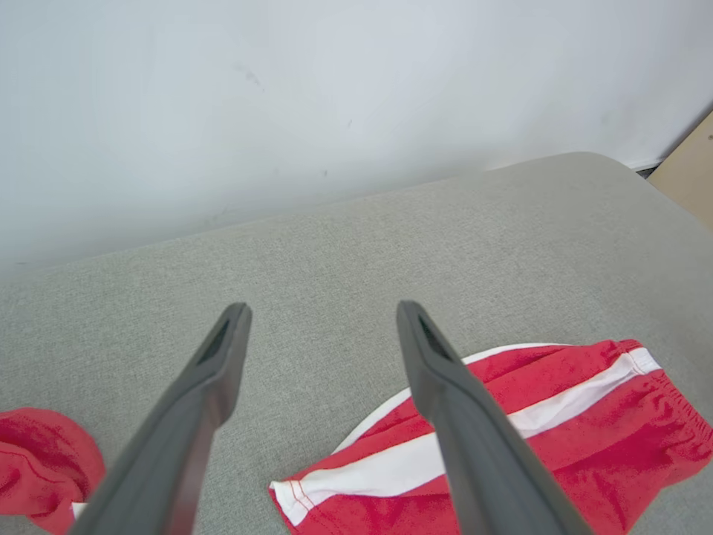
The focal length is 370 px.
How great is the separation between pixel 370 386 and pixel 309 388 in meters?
0.05

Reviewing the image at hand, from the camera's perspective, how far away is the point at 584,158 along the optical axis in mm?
655

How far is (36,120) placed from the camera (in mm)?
339

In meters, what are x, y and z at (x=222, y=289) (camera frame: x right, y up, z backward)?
(-0.126, -0.021, -0.333)

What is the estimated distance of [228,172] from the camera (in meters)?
0.52

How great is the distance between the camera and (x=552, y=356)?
33.3 cm

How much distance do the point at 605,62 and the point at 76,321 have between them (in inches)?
38.40

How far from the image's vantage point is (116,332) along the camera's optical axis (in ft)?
0.92

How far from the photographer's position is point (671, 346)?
1.412 ft

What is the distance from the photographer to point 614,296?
456 mm

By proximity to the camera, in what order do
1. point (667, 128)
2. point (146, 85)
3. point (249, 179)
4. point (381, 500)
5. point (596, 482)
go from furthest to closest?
1. point (667, 128)
2. point (249, 179)
3. point (146, 85)
4. point (596, 482)
5. point (381, 500)

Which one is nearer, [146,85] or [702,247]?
[146,85]

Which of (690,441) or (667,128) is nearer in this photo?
(690,441)

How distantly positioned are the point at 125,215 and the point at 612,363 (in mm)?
581

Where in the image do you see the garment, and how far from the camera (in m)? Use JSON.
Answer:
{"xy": [584, 439], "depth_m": 0.289}

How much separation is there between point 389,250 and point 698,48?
1.00m

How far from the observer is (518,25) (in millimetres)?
572

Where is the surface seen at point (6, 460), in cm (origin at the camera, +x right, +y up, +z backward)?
(-19.1, -10.7, -17.5)
